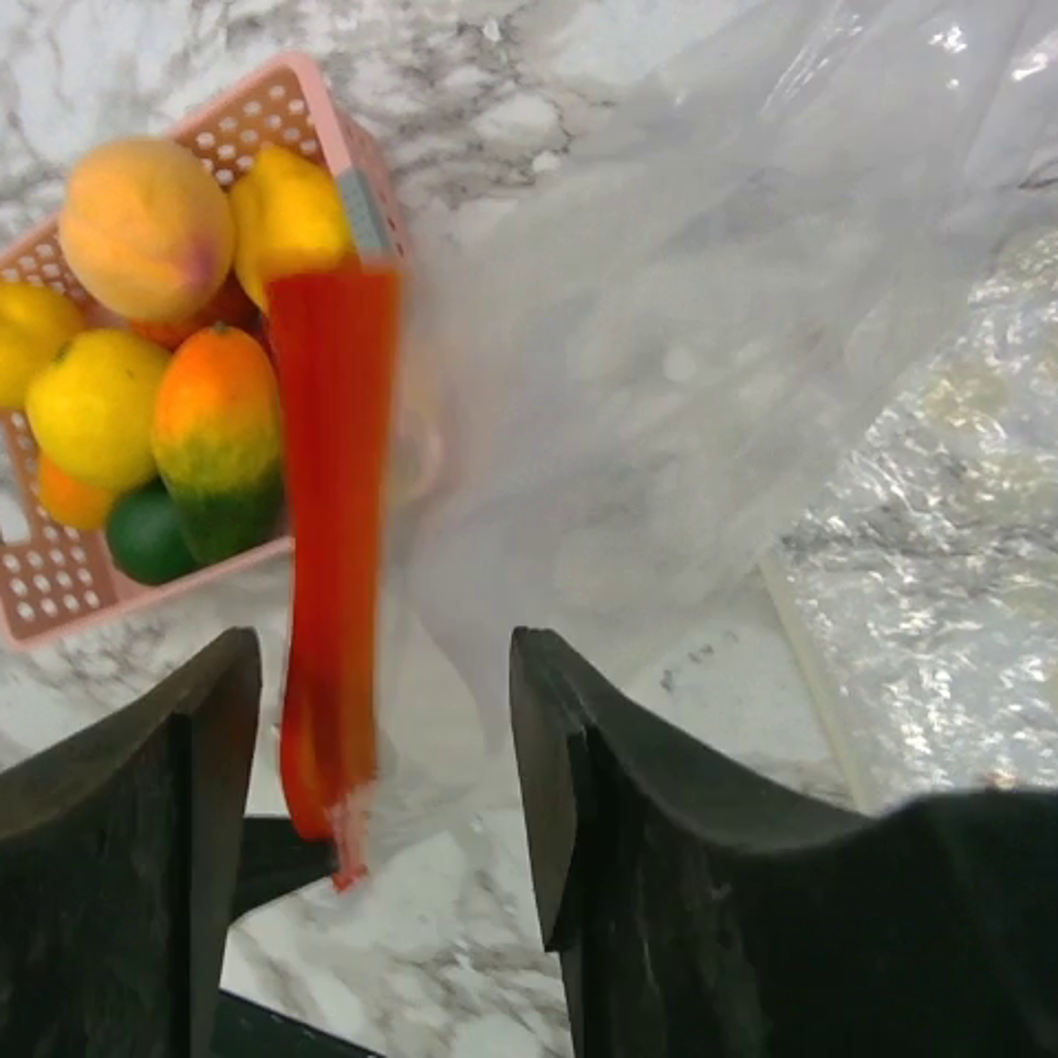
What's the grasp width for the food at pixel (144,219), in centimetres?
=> 7.6 centimetres
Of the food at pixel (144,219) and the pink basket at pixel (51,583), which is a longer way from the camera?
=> the pink basket
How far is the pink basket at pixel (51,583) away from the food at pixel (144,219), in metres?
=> 0.243 metres
